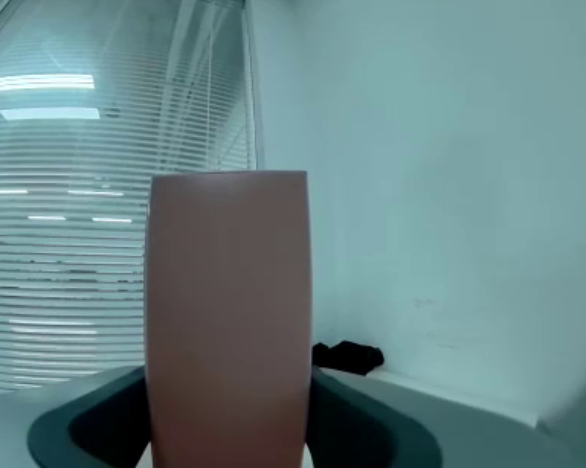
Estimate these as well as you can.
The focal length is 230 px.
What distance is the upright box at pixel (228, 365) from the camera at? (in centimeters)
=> 6.5 cm.
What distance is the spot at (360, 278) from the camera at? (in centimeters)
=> 73.2 cm.
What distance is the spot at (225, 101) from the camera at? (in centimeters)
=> 74.8 cm.
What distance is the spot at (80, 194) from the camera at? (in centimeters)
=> 43.1 cm.
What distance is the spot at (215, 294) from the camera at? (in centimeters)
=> 6.7 cm.
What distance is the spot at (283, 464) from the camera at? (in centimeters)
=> 6.4 cm.
